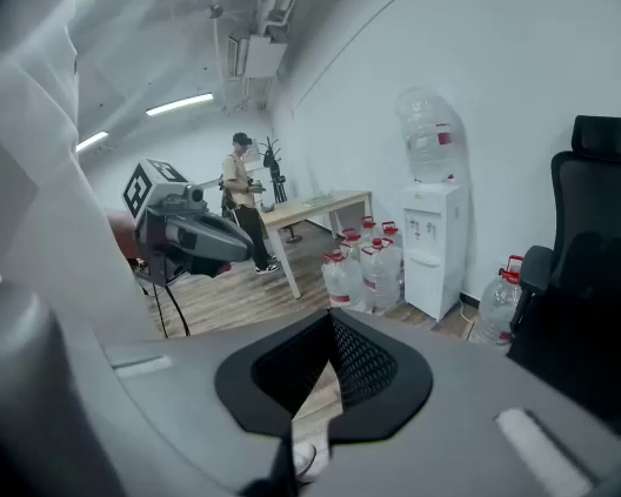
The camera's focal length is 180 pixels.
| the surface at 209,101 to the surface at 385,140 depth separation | 6.0 ft |
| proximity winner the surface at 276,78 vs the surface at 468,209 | the surface at 468,209 |
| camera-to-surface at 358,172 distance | 5.4 ft |
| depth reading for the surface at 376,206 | 5.2 ft |
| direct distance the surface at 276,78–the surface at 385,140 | 10.1 ft |
